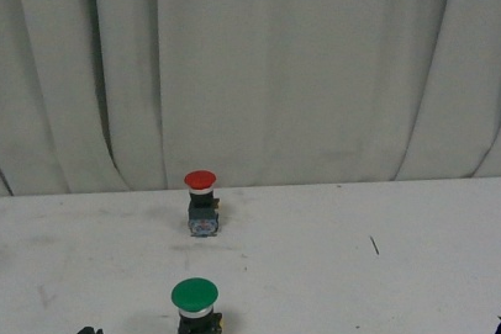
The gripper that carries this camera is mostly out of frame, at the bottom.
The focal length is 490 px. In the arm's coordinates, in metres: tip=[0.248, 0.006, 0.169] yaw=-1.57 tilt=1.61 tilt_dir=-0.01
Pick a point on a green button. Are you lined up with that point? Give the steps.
Green button: pixel (194, 293)
Going straight down, the gripper lands: below the picture
Gap right in the picture ≈ -0.052 m
Gap up in the picture ≈ 0.250 m
Picture right, in the arm's axes = (cos(yaw), sin(yaw)) = (cos(-1.57), sin(-1.57)) = (0.001, -1.000)
Picture up, in the arm's axes = (-sin(yaw), cos(yaw)) = (1.000, 0.001)
Move = gap right × picture right + gap up × picture up = -0.052 × (0.001, -1.000) + 0.250 × (1.000, 0.001) = (0.250, 0.052) m
Goal = tip + move = (0.248, 0.006) + (0.250, 0.052) = (0.498, 0.058) m
Length of the move = √(0.250² + 0.052²) = 0.255 m
Lined up (within 0.02 m)? 0.255 ≥ 0.02, so no
